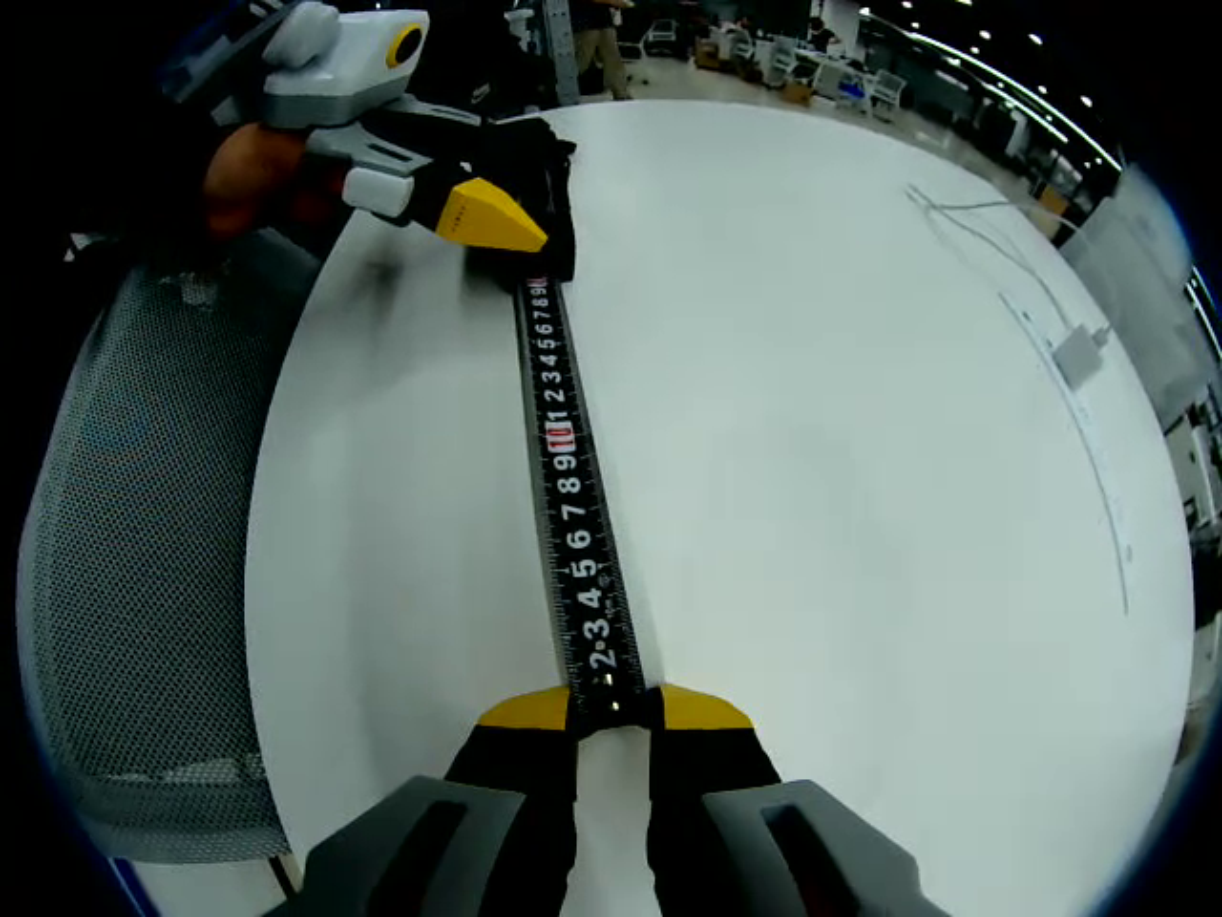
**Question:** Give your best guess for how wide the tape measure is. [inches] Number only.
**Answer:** 0.9

